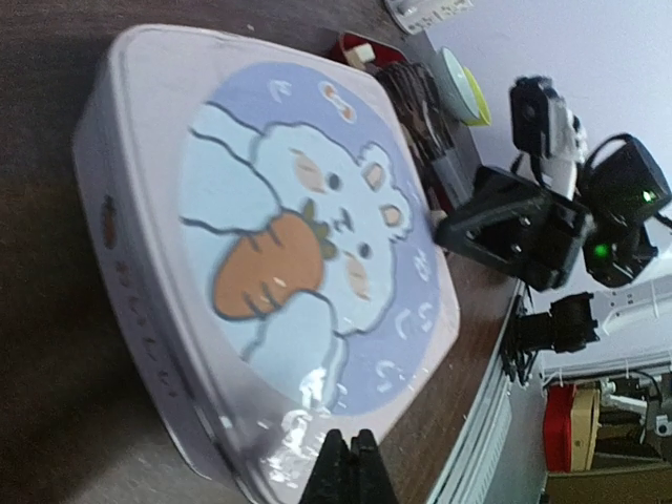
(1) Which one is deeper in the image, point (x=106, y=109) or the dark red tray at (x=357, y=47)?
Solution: The dark red tray at (x=357, y=47) lies farther out.
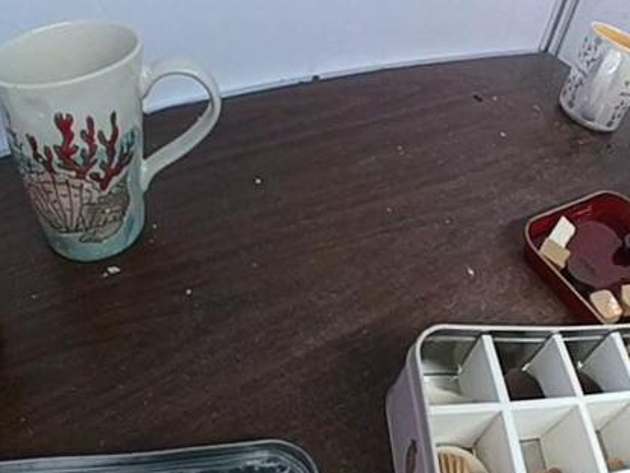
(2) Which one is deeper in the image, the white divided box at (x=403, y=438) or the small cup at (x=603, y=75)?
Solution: The small cup lies farther out.
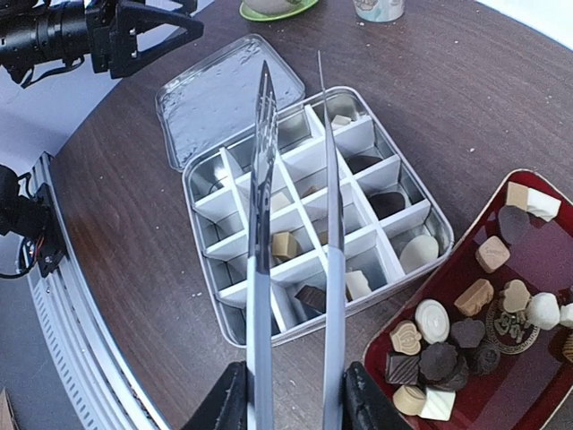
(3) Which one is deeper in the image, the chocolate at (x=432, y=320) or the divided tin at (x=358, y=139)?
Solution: The divided tin lies farther out.
